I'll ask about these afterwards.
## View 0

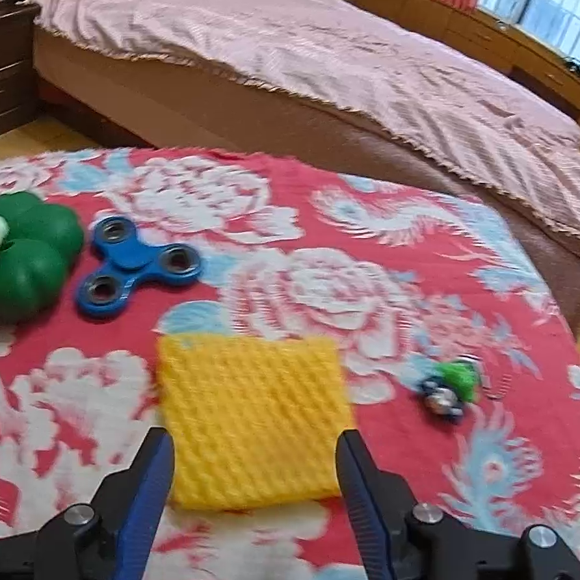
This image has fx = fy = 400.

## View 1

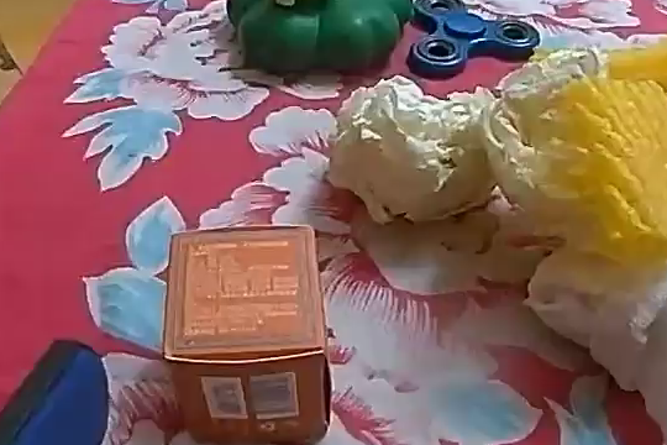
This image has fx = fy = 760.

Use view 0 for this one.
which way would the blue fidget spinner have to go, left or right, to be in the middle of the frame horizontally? Right
